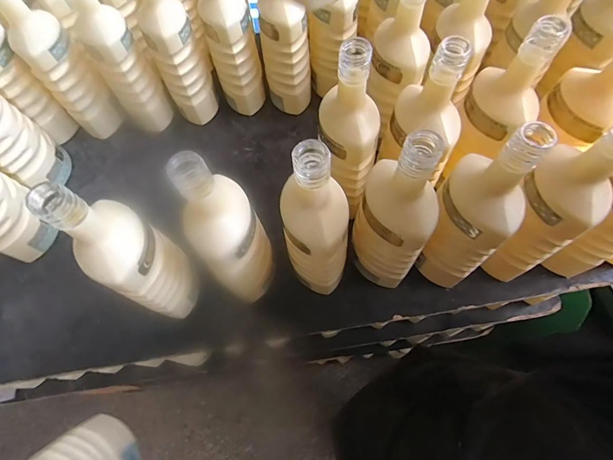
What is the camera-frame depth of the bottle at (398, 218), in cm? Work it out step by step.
Edge pixels: (427, 129), (380, 286)
Real size across the line of sight ~ 17.4 cm
Apparent size = sqrt((427 - 380)**2 + (286 - 129)**2) = 164 px
Focal length ~ 330 px
Distance = focal length * real size / apparent size = 330 * 17.4 / 164 = 35.0 cm
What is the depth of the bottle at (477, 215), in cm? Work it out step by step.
Edge pixels: (518, 127), (450, 288)
Real size across the line of sight ~ 19.4 cm
Apparent size = sqrt((518 - 450)**2 + (288 - 127)**2) = 175 px
Distance = focal length * real size / apparent size = 330 * 19.4 / 175 = 36.6 cm
